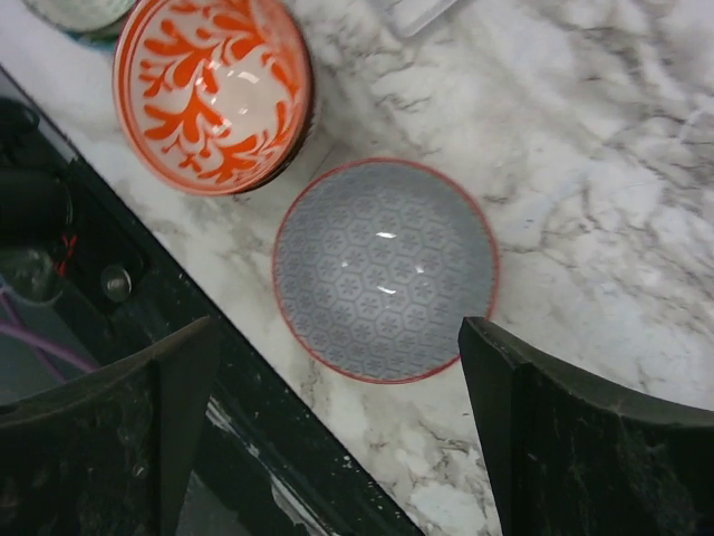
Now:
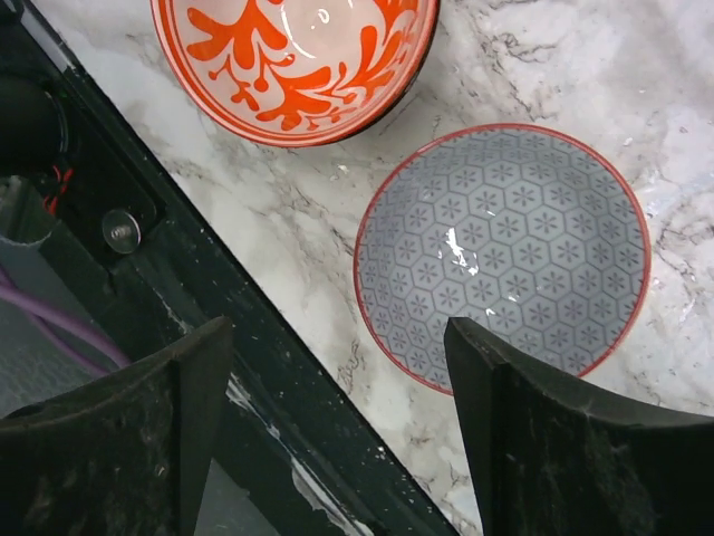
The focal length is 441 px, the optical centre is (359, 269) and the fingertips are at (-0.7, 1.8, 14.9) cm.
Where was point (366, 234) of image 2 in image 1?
[280, 254]
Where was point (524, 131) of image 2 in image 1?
[385, 163]
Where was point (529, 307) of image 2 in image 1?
[433, 307]
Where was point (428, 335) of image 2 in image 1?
[350, 337]
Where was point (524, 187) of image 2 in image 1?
[412, 207]
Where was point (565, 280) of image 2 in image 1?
[458, 281]
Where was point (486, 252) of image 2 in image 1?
[396, 265]
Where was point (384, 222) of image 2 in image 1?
[297, 245]
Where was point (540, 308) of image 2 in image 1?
[442, 306]
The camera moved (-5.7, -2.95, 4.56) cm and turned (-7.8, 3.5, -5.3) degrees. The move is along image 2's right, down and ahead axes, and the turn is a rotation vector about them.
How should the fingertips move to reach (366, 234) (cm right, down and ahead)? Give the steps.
Match in image 1: (280, 254)
Lens distortion: small
Corrected for the turn = (280, 254) rotated by (7.8, -3.5, 5.3) degrees = (255, 184)
Parallax in x = 255 − 366 = -111 px
Pixels from centre = 255 − 359 = -104 px
Depth = (focal length × move right − pixels from centre × move ahead) / parallax = (441 × (-5.7) − (-104) × 4.56) / (-111) = (-2513.7 − (-474.24)) / (-111) = -2039.46 / (-111) = 18.4 cm
Right of the camera = (x − centre x) × depth / focal length = (366 − 359) × 18.4 / 441 = 0.3 cm
Down from the camera = (y − centre y) × depth / focal length = (234 − 269) × 18.4 / 441 = -1.5 cm
From the fingertips = (right, down, depth) − fingertips = (0.3, -1.5, 18.4) − (-0.7, 1.8, 14.9) = (1.0, -3.3, 3.5) cm
Between the fingers? no
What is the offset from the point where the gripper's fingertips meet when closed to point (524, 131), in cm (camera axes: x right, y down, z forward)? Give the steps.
Match in image 1: (385, 163)
Lens distortion: small
Corrected for the turn = (385, 163) rotated by (7.8, -3.5, 5.3) degrees = (371, 99)
Parallax in x = 371 − 524 = -153 px
Pixels from centre = 371 − 359 = 12 px
Depth = (focal length × move right − pixels from centre × move ahead) / parallax = (441 × (-5.7) − 12 × 4.56) / (-153) = (-2513.7 − 54.72) / (-153) = -2568.42 / (-153) = 16.8 cm
Right of the camera = (x − centre x) × depth / focal length = (524 − 359) × 16.8 / 441 = 6.3 cm
Down from the camera = (y − centre y) × depth / focal length = (131 − 269) × 16.8 / 441 = -5.3 cm
From the fingertips = (right, down, depth) − fingertips = (6.3, -5.3, 16.8) − (-0.7, 1.8, 14.9) = (7.0, -7.1, 1.9) cm
Between the fingers? no
